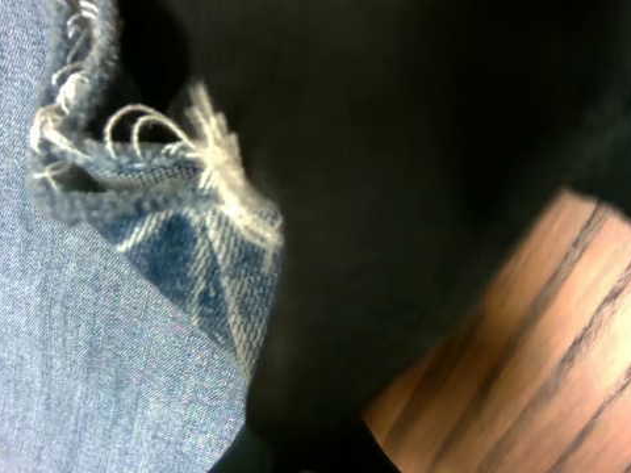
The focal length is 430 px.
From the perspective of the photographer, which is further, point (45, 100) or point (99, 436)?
point (99, 436)

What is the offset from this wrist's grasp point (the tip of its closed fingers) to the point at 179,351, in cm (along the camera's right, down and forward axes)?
(-3.3, -0.4, 1.6)

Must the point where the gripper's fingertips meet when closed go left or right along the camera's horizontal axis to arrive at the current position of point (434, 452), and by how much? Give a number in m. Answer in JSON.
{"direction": "right", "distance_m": 0.029}

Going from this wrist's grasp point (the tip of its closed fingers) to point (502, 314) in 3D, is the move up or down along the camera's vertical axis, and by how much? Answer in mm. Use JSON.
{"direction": "up", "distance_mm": 20}

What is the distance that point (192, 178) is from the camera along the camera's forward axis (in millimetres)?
89

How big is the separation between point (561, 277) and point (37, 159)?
0.118 m

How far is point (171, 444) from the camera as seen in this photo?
124 mm

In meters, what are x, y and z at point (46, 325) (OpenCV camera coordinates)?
(-0.081, 0.027, 0.125)

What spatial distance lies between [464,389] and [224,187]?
65mm

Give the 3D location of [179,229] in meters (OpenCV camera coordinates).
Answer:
(-0.031, -0.002, 0.095)

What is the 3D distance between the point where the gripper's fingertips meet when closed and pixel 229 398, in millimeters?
26

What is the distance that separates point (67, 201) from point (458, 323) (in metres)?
0.095

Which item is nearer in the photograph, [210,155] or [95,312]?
[210,155]

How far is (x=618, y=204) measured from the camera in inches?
2.66

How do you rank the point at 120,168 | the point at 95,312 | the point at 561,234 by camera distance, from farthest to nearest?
the point at 95,312 → the point at 120,168 → the point at 561,234

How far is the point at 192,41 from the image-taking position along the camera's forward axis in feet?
0.260

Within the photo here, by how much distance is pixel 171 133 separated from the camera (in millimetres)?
87

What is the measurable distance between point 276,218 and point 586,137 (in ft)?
0.179

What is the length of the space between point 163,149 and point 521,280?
7.5 cm

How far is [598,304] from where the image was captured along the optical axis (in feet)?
0.243

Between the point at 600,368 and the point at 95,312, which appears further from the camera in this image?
the point at 95,312

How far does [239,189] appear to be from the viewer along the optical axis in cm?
8.7

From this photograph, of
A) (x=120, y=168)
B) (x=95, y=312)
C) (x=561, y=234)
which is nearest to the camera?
(x=561, y=234)

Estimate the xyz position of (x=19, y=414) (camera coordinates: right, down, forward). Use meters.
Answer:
(-0.106, 0.064, 0.148)

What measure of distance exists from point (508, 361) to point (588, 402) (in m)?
0.016

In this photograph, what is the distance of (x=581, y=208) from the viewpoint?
0.230 feet

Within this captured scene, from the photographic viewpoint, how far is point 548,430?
8.6cm
